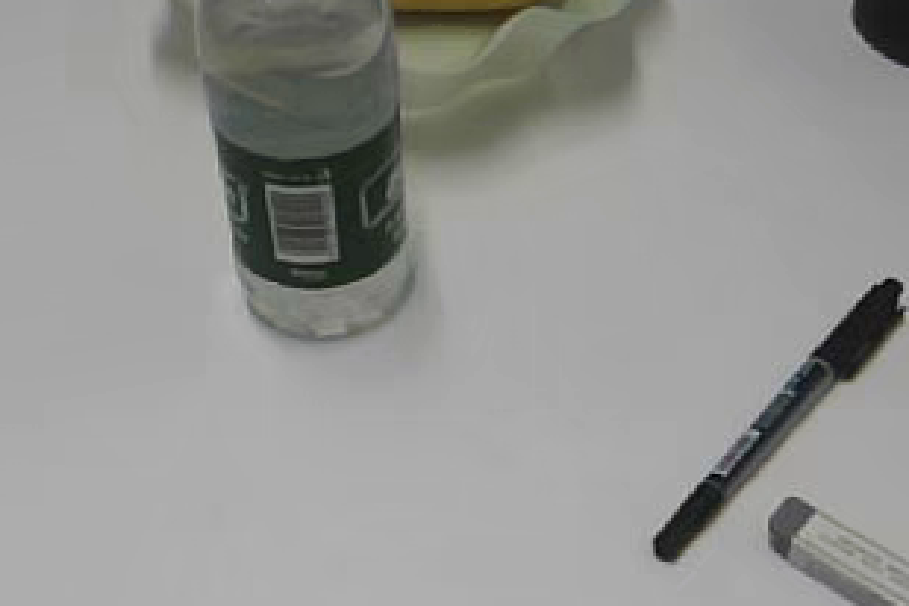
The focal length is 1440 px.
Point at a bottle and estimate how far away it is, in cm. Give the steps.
Pixel: (295, 13)
Edges: (208, 97), (396, 81)
Apparent size = sqrt((396 - 208)^2 + (97 - 81)^2) = 189 px
Real size: about 5.6 cm
Distance = focal length * real size / apparent size = 1440 * 5.6 / 189 = 42.7 cm
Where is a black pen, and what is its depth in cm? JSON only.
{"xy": [875, 316], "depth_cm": 47.8}
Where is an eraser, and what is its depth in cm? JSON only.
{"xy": [857, 566], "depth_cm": 41.3}
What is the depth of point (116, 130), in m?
0.567
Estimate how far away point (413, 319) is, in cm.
49.6
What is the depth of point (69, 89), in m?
0.585
